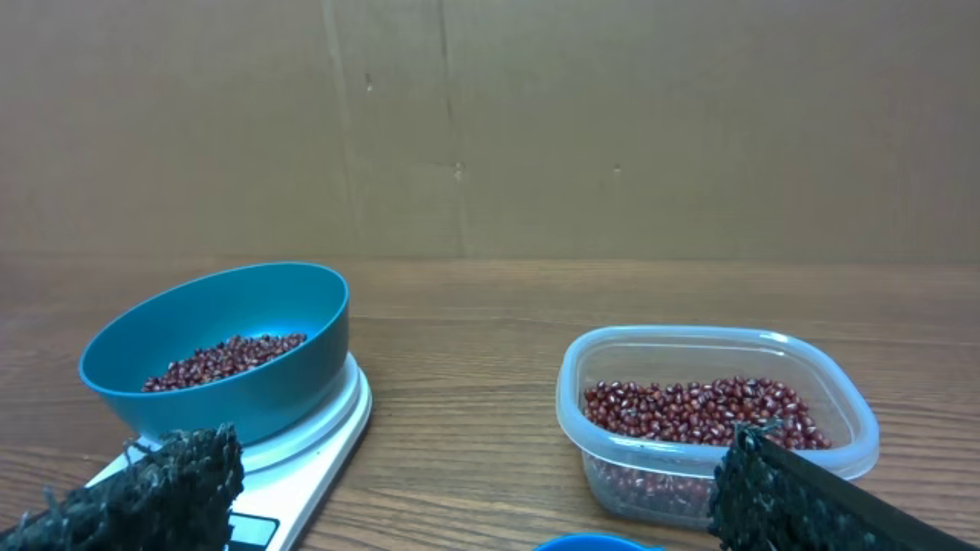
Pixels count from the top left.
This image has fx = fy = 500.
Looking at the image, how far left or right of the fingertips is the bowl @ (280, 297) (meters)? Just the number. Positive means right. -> -0.172
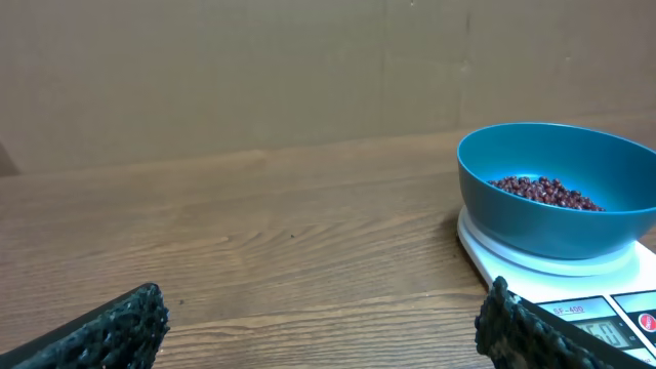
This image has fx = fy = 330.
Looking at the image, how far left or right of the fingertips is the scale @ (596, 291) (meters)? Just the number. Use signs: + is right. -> 0.217
